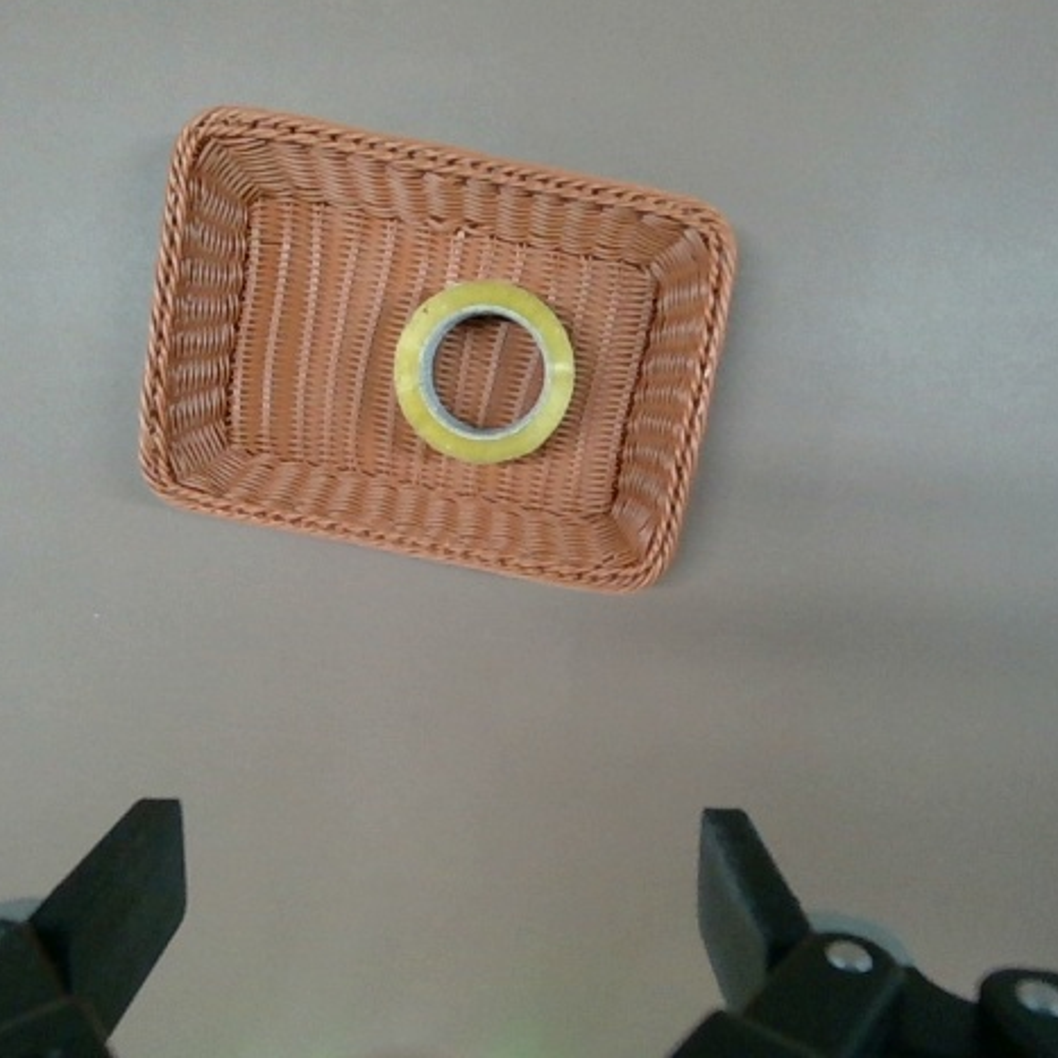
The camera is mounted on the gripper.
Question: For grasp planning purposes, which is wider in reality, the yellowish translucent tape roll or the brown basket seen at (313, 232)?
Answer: The brown basket.

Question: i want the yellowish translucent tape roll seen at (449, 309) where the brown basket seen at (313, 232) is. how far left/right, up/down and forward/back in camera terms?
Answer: Left 9.3 cm, up 6.2 cm, forward 4.3 cm.

